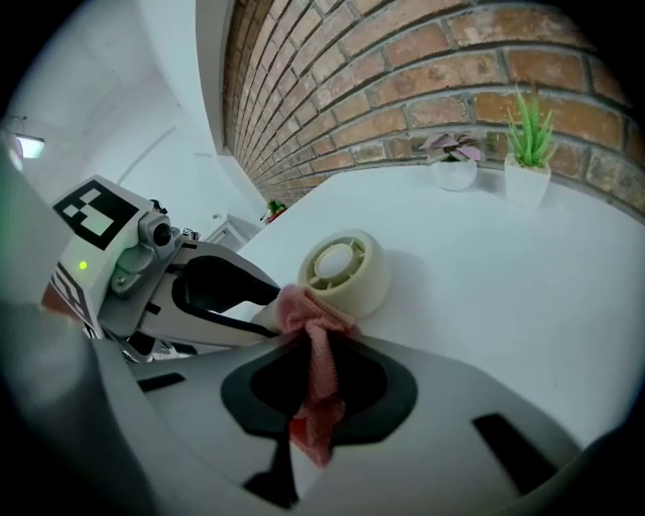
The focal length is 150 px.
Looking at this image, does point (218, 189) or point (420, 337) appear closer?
point (420, 337)

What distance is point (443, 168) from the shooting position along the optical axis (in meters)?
0.141

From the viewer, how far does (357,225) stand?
21.1cm

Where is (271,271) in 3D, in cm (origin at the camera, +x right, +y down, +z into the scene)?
(-8.1, 2.6, 23.3)

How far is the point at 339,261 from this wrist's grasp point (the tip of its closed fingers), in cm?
5.3

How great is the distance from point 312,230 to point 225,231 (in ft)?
5.442

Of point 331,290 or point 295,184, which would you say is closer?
point 331,290

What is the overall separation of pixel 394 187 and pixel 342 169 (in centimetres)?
27.4

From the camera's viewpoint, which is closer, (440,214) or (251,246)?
(440,214)

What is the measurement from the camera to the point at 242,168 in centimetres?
161.9

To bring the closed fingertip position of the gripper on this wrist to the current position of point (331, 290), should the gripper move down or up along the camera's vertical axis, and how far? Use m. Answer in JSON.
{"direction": "up", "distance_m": 0.026}

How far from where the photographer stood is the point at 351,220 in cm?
22.7

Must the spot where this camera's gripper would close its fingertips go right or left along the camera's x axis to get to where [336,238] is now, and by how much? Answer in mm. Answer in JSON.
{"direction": "right", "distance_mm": 19}

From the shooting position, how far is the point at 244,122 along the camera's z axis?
2.186 feet

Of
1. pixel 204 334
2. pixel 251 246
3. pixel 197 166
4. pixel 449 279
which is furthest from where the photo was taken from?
pixel 197 166

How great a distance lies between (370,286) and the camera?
0.102 m

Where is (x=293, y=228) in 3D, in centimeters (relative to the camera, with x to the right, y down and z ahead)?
(-6.0, -5.7, 31.2)

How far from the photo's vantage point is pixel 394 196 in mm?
217

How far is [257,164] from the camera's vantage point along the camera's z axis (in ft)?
3.461

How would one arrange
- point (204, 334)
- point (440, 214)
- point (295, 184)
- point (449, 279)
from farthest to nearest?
point (295, 184) → point (440, 214) → point (449, 279) → point (204, 334)

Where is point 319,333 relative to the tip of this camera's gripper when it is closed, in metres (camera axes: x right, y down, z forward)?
(0.005, -0.001, -0.011)

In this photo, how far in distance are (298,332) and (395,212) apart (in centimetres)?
18.5

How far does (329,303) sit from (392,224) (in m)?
0.127

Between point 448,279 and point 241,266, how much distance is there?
18.3cm

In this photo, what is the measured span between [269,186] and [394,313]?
1420 mm

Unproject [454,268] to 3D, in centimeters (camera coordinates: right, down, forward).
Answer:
(10.9, 1.1, 10.2)

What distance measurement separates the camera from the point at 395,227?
170mm
